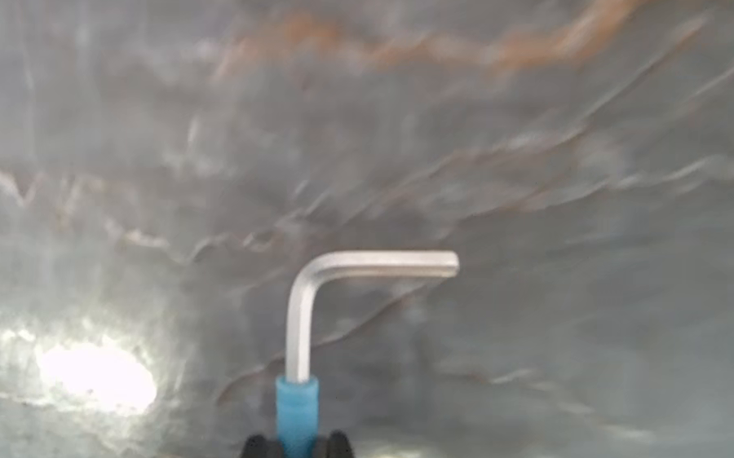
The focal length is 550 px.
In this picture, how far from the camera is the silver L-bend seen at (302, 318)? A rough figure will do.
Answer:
~11 cm
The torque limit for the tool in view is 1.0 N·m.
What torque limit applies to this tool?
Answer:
1.0 N·m
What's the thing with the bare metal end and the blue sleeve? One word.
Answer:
Wrench
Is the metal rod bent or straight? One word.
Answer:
Bent
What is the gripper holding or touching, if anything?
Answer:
It's holding a silver hex key by its blue sleeve.
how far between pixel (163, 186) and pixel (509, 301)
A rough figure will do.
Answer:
~7 cm
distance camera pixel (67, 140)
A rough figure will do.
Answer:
~10 cm
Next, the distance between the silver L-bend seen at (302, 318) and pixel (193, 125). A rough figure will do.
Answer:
~4 cm
